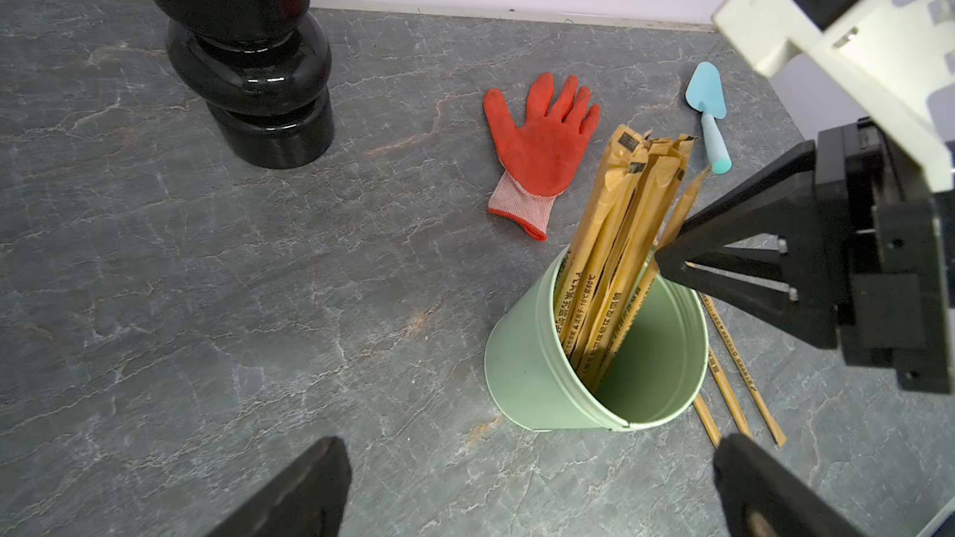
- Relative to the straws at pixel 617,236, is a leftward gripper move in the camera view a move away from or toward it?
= away from
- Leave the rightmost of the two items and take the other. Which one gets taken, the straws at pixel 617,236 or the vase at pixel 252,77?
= the vase
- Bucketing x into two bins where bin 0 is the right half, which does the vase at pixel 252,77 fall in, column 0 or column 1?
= column 1
